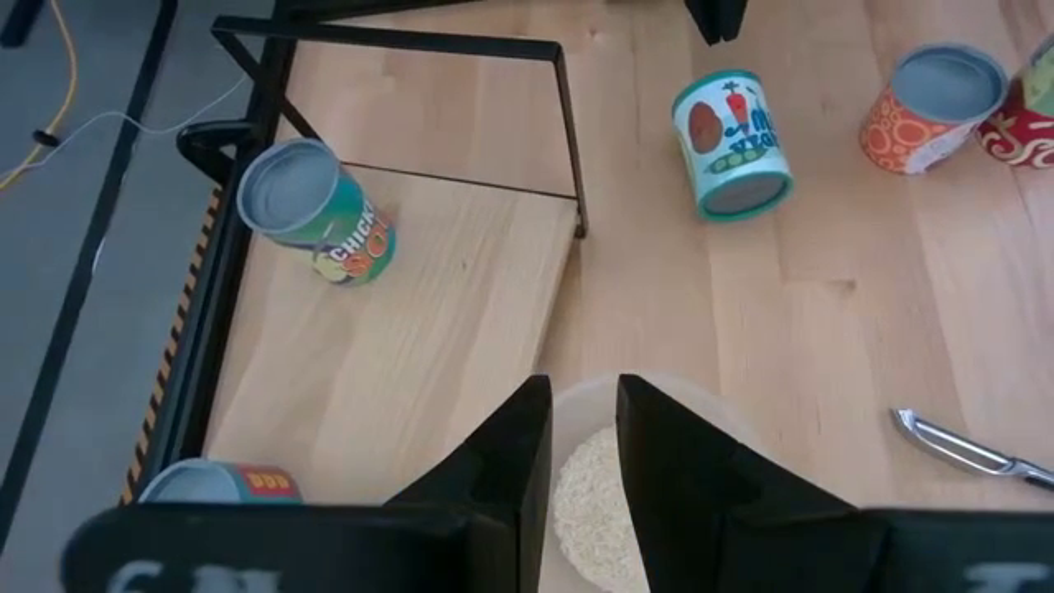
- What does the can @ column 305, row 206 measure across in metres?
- ~0.055 metres
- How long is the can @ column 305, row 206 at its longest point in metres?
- ~0.102 metres
